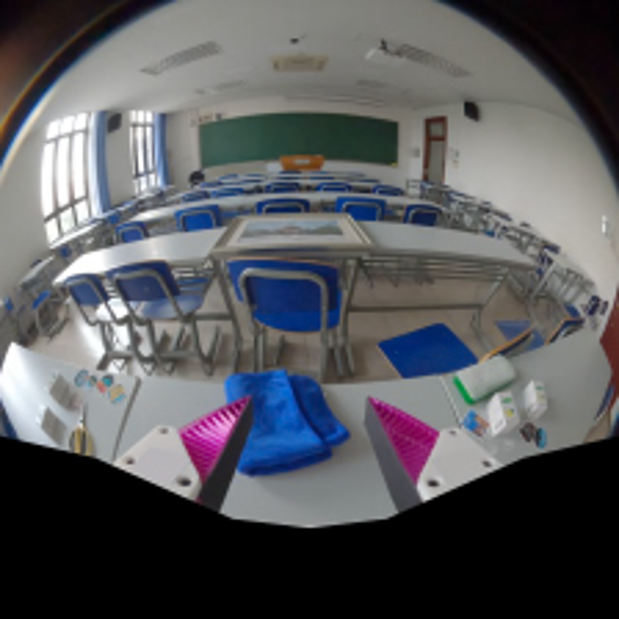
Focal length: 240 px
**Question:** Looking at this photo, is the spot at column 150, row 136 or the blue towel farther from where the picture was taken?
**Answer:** the spot at column 150, row 136

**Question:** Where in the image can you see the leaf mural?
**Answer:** no leaf mural visible

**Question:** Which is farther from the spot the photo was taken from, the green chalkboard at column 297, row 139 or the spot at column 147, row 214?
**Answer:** the green chalkboard at column 297, row 139

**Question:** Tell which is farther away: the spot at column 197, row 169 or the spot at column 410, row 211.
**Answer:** the spot at column 197, row 169

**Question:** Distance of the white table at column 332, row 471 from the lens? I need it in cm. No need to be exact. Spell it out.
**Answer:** twenty-nine centimetres

